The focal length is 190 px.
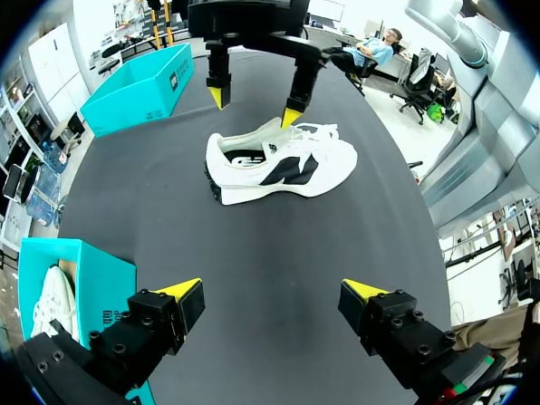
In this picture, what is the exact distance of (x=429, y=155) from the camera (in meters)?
1.691

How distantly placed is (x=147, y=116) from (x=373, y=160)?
0.619 meters

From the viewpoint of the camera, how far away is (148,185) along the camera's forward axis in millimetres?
342

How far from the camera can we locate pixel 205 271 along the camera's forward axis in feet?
0.905

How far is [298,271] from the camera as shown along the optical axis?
288 millimetres

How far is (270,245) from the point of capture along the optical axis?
305 millimetres

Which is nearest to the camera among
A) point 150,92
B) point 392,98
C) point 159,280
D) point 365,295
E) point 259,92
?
point 365,295

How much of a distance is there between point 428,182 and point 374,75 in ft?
11.494

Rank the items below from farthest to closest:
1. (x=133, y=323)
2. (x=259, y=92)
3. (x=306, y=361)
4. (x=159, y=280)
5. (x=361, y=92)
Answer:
(x=361, y=92)
(x=259, y=92)
(x=159, y=280)
(x=306, y=361)
(x=133, y=323)

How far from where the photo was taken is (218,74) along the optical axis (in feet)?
0.605

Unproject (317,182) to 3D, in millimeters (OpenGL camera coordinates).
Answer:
(84, 36, -333)

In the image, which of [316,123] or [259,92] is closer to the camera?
[316,123]

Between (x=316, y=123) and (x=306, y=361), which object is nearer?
(x=306, y=361)

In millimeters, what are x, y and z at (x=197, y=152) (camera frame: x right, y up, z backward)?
(-159, 110, -388)

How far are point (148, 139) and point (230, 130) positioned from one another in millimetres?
222

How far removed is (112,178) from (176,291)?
43.7 centimetres

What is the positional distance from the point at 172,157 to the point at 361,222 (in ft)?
1.375

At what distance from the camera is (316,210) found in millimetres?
341

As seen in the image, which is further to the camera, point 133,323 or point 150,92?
point 150,92

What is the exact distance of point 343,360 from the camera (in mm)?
216

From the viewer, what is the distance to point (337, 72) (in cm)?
69.0

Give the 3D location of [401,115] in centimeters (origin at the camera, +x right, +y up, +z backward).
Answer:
(185.6, 126.1, -203.8)

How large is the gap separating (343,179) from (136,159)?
46.9cm
